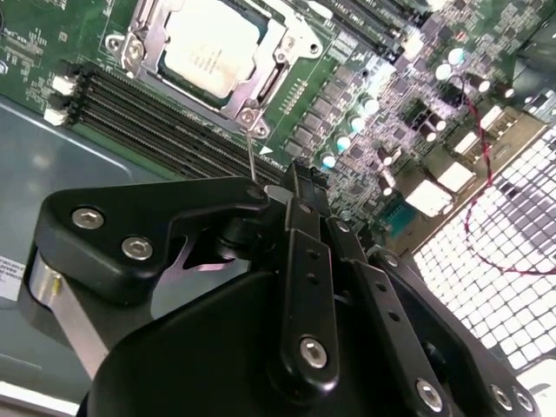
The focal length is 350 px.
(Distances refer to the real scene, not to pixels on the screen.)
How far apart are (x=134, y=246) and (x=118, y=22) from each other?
163mm

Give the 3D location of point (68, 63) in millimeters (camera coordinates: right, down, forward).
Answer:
(-109, -75, 178)

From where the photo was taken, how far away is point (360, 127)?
0.201m

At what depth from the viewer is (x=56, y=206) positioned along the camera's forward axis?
71 millimetres

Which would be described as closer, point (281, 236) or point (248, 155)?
point (281, 236)

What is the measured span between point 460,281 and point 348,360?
0.129 meters

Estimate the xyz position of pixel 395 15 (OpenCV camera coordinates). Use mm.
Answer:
(60, -97, 173)

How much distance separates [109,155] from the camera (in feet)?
0.715

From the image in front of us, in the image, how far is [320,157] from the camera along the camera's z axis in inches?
8.60

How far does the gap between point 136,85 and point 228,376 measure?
0.186m

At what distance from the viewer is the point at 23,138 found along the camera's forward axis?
19.4 cm

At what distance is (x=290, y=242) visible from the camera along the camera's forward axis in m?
0.092

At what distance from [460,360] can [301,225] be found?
0.179ft

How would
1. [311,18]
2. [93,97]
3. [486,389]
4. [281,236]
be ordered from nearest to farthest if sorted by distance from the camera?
[486,389] → [281,236] → [311,18] → [93,97]

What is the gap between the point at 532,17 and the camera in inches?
6.98

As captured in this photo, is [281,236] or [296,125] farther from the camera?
[296,125]

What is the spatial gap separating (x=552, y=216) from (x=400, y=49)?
0.344ft

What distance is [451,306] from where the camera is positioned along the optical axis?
173 mm

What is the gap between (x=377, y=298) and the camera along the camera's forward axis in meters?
0.086

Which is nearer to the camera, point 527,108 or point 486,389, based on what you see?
point 486,389

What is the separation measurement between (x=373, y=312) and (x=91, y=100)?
0.646 ft

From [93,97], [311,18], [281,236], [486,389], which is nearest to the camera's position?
[486,389]

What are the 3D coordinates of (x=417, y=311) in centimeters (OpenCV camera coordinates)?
(4.1, 3.1, 10.0)
